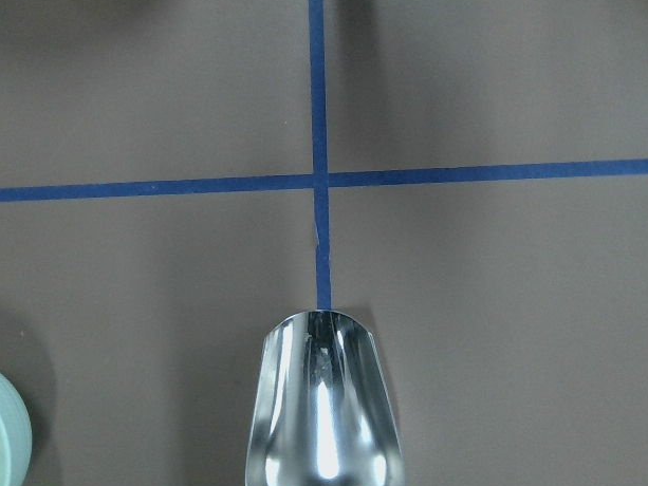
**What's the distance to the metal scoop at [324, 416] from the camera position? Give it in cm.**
32.0

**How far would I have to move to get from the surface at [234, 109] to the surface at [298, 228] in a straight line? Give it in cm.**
9.6

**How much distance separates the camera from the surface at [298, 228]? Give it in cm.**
34.3

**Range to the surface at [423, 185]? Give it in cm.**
33.8

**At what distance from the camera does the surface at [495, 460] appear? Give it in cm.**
33.5

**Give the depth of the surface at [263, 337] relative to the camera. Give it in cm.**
34.5

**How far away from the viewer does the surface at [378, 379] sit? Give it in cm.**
32.6

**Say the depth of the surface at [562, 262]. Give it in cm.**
33.2

